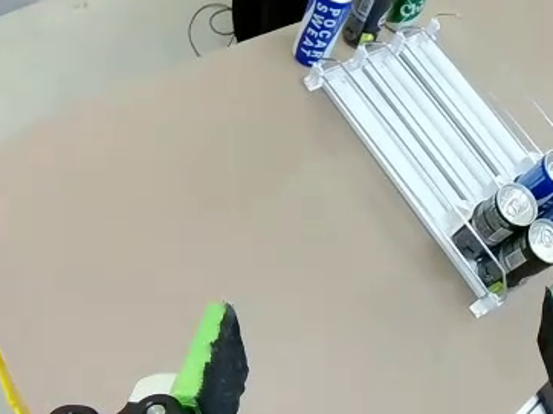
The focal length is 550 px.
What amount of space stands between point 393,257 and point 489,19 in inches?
19.72

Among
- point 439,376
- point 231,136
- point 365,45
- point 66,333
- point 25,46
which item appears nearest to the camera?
point 66,333

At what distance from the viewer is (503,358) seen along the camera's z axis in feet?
2.02

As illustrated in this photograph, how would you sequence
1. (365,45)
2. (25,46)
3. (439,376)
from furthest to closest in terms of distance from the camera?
(25,46) > (365,45) > (439,376)

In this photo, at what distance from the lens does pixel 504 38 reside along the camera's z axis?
2.802ft

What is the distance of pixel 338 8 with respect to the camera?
2.113ft

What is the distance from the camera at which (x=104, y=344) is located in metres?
0.55

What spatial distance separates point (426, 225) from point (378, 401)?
229 mm

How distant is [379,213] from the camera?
2.192 feet

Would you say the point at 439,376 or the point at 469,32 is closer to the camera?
the point at 439,376

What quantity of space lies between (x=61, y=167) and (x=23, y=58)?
53.88 inches

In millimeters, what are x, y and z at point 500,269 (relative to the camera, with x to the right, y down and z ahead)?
(260, 76, 607)

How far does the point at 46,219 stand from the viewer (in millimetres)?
585

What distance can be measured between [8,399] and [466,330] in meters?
1.22

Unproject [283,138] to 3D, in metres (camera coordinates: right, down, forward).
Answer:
(0.008, -0.086, 0.687)

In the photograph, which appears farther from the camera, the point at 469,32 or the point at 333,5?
the point at 469,32

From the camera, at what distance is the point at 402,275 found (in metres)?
0.64

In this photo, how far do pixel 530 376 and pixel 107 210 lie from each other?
0.54 metres

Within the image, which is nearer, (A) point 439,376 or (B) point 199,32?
(A) point 439,376

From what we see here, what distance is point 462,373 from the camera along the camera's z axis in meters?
0.60

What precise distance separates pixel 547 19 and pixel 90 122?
82.2cm

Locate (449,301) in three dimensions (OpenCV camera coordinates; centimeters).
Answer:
(20.6, 11.7, 63.6)

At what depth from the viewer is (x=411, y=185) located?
0.69 m
